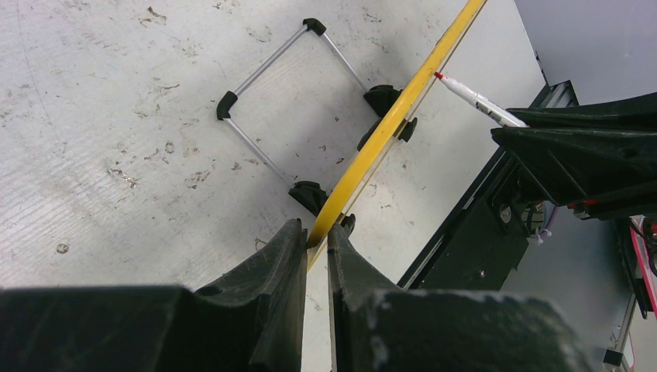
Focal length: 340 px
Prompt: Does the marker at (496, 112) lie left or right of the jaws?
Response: Right.

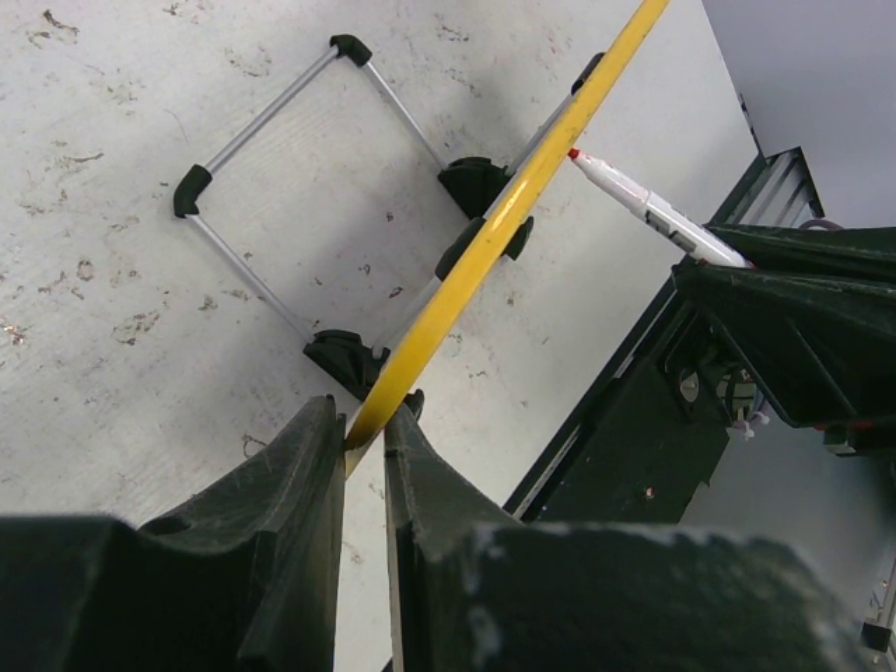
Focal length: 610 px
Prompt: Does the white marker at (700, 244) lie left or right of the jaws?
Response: Right.

